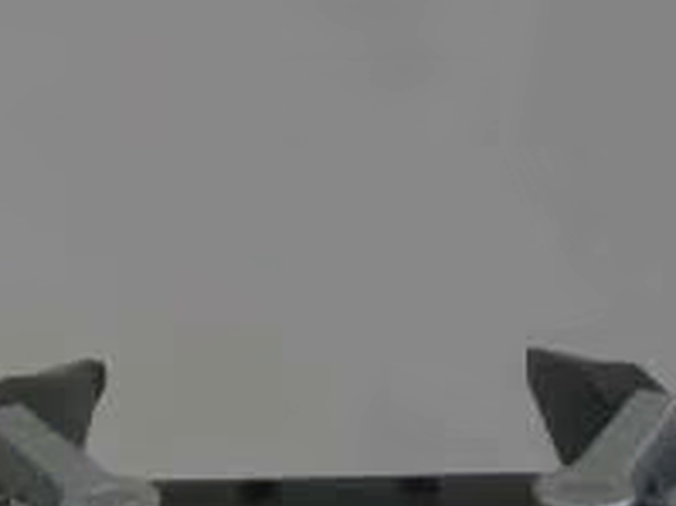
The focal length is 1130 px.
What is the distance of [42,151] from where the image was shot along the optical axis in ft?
1.348

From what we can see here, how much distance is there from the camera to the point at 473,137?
39.1cm

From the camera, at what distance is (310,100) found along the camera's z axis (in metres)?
0.401

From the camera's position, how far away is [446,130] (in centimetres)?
39.3

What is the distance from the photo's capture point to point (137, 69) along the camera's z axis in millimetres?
405

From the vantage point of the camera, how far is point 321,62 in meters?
0.395

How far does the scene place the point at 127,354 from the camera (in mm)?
429

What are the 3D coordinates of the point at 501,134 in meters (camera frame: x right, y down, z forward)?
(0.055, -0.041, 0.388)

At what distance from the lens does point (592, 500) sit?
6.13 inches

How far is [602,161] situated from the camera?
0.381 metres

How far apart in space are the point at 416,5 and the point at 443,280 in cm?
10.0

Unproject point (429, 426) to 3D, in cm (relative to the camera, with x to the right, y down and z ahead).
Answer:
(3.3, 6.3, 43.1)

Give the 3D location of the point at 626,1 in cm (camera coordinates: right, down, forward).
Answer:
(9.2, -8.1, 35.9)

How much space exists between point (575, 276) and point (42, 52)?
0.677 ft
